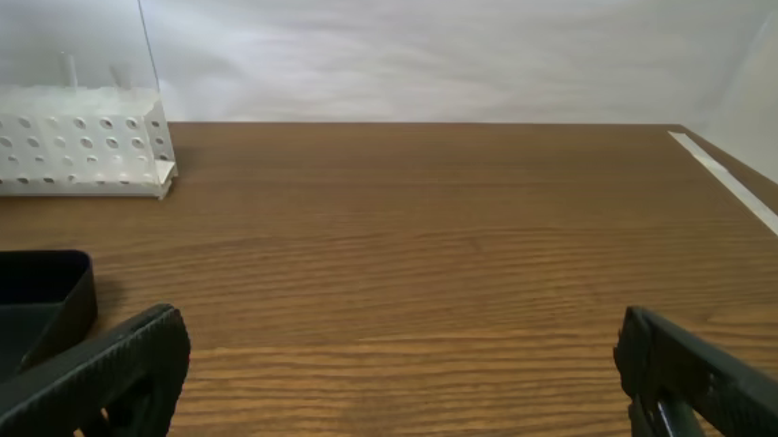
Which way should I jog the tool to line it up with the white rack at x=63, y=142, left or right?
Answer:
left
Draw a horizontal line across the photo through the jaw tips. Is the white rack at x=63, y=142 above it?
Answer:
yes
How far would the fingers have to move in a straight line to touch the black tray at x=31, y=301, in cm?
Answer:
approx. 34.0 cm
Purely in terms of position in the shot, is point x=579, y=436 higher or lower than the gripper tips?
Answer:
lower
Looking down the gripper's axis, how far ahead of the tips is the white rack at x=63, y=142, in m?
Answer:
approx. 0.270 m
